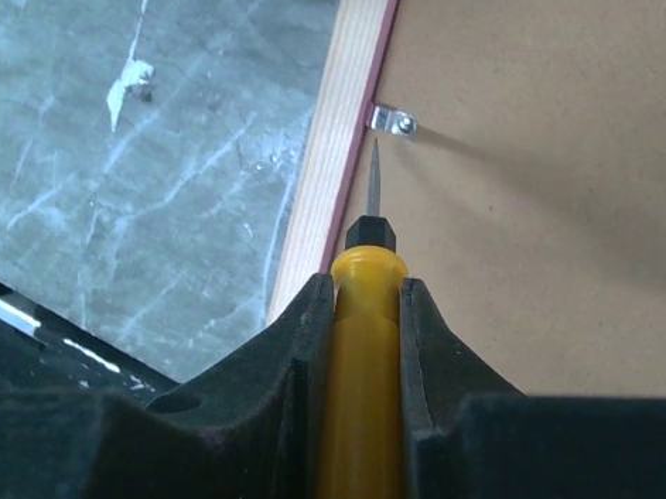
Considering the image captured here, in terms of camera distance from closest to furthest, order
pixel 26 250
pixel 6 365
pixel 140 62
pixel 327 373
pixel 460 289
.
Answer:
pixel 327 373
pixel 460 289
pixel 140 62
pixel 26 250
pixel 6 365

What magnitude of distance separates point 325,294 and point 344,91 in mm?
96

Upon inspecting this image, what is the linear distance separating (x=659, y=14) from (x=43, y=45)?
23.4 centimetres

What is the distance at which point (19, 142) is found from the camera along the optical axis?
0.280 m

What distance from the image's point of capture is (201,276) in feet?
0.894

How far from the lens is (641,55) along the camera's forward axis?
0.176m

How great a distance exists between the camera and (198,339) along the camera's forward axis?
0.285 meters

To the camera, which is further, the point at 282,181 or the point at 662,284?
the point at 282,181

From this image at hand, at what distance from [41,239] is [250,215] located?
10.9cm

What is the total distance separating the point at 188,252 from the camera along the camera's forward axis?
0.270m

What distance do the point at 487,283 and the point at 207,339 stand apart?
132 millimetres

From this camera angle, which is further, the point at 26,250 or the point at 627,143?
the point at 26,250

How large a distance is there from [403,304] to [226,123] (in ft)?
0.485

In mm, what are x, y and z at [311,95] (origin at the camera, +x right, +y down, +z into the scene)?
(-8, -57, 227)

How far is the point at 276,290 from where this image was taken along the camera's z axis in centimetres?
25.9

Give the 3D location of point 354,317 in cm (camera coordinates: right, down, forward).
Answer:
(0.4, 1.2, 11.4)

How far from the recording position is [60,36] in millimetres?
254

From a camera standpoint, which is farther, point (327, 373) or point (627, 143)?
point (627, 143)

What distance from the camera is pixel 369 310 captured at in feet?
0.384

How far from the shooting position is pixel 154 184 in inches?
10.40

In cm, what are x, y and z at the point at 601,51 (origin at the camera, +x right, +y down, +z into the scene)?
(8.3, -6.1, 17.9)

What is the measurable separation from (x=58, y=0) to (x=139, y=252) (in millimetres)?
107

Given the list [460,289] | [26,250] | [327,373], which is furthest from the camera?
[26,250]
